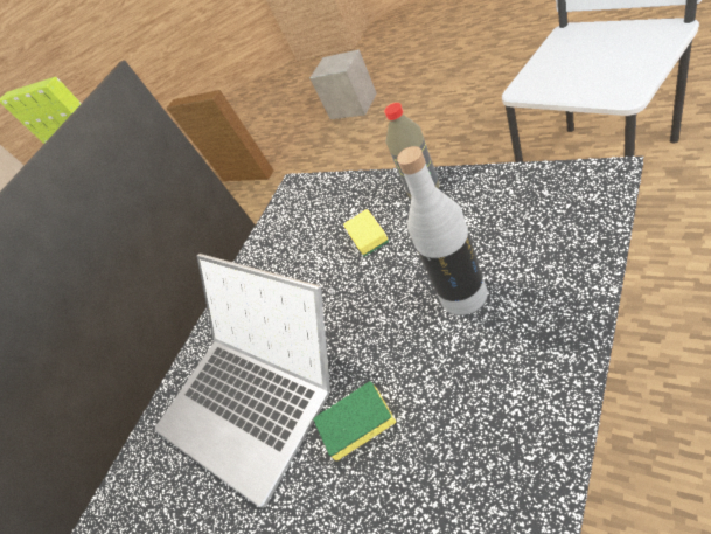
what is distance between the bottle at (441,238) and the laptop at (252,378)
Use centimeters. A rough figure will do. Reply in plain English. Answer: The 3D distance between the bottle at (441,238) and the laptop at (252,378) comes to 43 centimeters.
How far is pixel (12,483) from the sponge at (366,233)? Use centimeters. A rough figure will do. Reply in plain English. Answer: The straight-line distance between pixel (12,483) and the sponge at (366,233) is 93 centimeters.
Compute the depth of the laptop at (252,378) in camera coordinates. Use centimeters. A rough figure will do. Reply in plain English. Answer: Relative to the camera, the laptop at (252,378) sits at a depth of 84 centimeters.
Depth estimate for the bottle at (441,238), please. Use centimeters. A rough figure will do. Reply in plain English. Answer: The bottle at (441,238) sits 64 centimeters from the camera.
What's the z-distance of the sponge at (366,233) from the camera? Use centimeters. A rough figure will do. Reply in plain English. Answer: The estimated depth of the sponge at (366,233) from the camera is 94 centimeters.
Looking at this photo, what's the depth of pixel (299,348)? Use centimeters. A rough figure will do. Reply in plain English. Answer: Pixel (299,348) sits 77 centimeters from the camera.
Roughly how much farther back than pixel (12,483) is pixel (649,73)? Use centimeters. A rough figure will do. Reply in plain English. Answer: In this image, pixel (649,73) is behind pixel (12,483) by roughly 54 centimeters.
